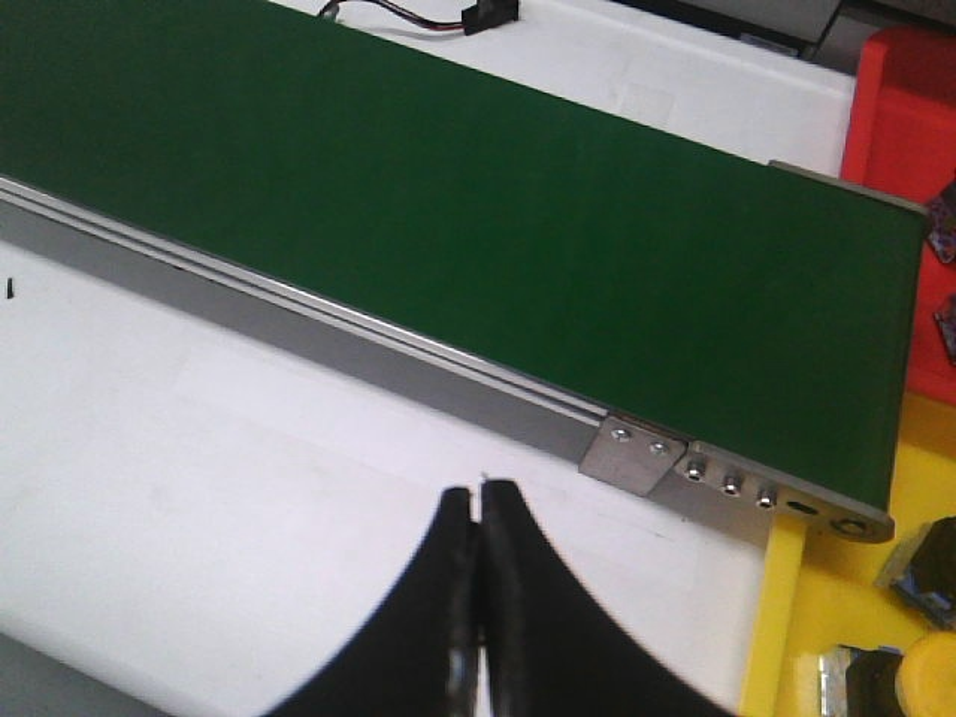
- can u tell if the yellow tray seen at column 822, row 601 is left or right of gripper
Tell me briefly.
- right
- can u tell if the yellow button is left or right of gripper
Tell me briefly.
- right
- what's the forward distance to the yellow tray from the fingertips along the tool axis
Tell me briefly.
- 6.7 inches forward.
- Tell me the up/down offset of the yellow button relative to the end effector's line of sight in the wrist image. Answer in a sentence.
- I'd say 4.6 inches down.
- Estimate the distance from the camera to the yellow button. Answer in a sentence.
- Its depth is about 9.7 inches.
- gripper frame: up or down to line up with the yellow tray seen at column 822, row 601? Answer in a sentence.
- It's down in the gripper's frame.
